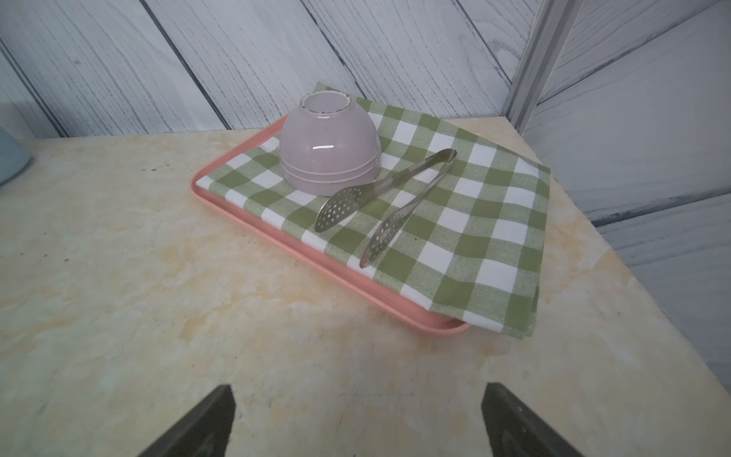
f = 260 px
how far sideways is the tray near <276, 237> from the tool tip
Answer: Left by 8 cm
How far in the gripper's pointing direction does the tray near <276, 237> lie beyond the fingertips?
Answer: 14 cm
